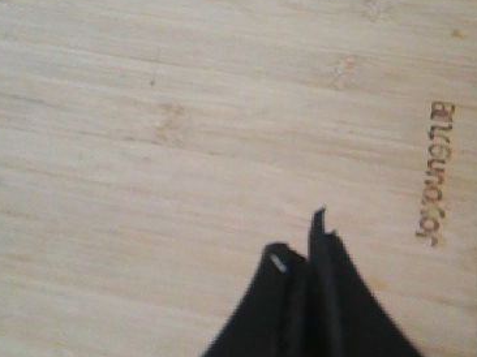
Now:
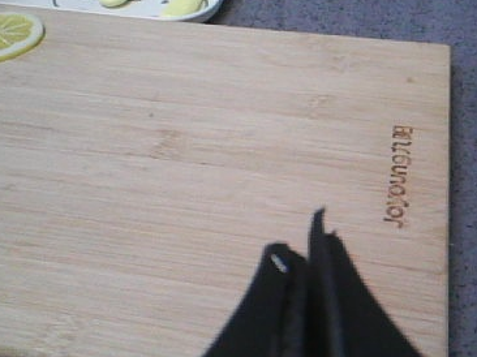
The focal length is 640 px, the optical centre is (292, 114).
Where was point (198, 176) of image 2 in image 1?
[207, 171]
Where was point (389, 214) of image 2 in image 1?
[421, 227]
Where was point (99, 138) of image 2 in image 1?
[95, 115]
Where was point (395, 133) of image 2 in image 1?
[434, 112]
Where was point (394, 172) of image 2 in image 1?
[430, 169]
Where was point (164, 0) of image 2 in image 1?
out of view
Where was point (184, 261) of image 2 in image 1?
[192, 287]
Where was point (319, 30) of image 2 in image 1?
out of view
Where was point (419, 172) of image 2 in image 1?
[459, 169]
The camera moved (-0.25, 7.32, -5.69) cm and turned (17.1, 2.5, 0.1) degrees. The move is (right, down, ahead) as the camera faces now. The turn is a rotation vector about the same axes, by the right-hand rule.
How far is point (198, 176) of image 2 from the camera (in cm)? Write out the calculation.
In image 1: (207, 171)
Lens distortion: small
Corrected for the turn = (207, 171) rotated by (-17.1, -2.5, -0.1) degrees = (171, 376)
Shift in y = 376 - 176 = 200 px
Pixels from centre = 376 - 114 = 262 px
Depth = (focal length · move down - pixels from centre · move ahead) / shift = (640 · 7.32 - 262 · (-5.69)) / 200 = (4684.8 - (-1490.78)) / 200 = 6175.58 / 200 = 30.9 cm
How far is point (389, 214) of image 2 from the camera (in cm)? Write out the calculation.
In image 1: (421, 227)
Lens distortion: small
Corrected for the turn = (421, 227) rotated by (-17.1, -2.5, -0.1) degrees = (404, 440)
Shift in y = 440 - 214 = 226 px
Pixels from centre = 440 - 114 = 326 px
Depth = (focal length · move down - pixels from centre · move ahead) / shift = (640 · 7.32 - 326 · (-5.69)) / 226 = (4684.8 - (-1854.94)) / 226 = 6539.74 / 226 = 28.9 cm
